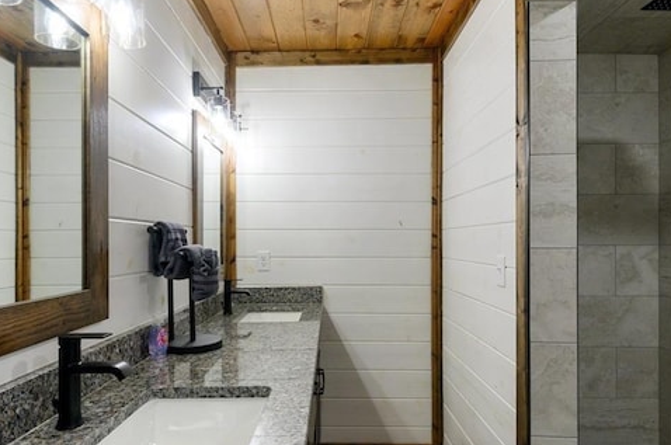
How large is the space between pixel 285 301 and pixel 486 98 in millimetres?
1629

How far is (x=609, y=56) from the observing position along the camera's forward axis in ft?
9.76

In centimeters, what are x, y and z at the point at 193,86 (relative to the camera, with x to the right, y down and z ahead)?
(-66, -63, 221)

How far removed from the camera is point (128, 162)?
4.88 ft

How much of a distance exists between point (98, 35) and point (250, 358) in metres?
1.02

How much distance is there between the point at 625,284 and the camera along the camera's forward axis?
2.90m

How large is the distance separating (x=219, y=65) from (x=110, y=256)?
1795mm

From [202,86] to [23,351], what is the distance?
1.67 metres

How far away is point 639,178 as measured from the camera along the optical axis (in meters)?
2.95

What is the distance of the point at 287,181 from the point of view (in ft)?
9.83

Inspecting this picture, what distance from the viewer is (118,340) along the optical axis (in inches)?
51.9

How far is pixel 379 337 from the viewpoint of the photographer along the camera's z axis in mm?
2963

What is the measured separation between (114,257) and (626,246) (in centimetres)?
287

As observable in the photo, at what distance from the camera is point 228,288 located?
8.42 feet

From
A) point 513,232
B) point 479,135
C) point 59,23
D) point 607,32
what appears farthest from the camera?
point 607,32

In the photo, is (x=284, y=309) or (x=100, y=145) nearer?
(x=100, y=145)

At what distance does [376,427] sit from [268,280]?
3.76 ft

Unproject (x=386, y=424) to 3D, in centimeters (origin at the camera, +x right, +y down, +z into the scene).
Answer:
(32, 127, 294)

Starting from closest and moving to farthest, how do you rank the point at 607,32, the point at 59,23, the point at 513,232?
1. the point at 59,23
2. the point at 513,232
3. the point at 607,32

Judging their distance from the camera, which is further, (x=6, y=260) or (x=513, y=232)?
(x=513, y=232)

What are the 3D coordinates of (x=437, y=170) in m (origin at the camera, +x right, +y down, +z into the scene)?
(0.63, -0.32, 2.97)

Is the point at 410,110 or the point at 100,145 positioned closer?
the point at 100,145

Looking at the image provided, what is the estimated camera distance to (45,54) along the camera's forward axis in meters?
1.05
